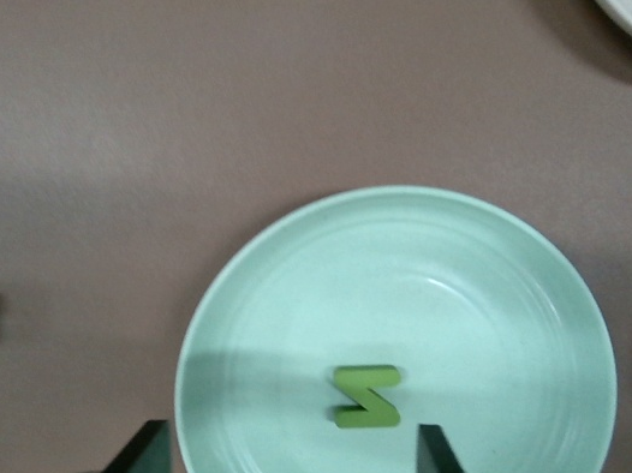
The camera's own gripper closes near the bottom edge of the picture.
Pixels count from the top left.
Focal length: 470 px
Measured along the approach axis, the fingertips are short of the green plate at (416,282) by two inches.
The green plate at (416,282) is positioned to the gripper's right.
